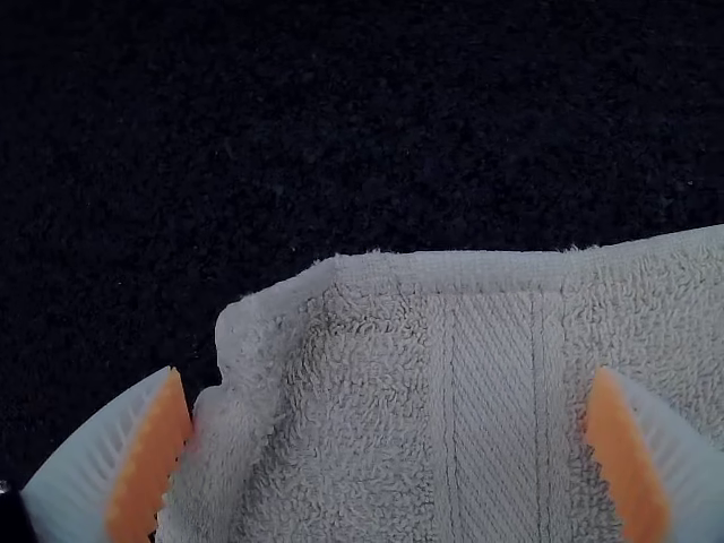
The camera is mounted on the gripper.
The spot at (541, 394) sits 0.114 m from the camera.
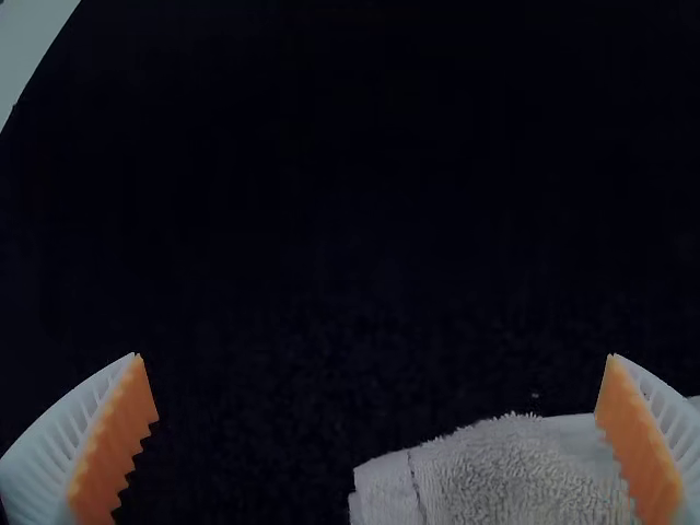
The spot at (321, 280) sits 0.242 m from the camera.
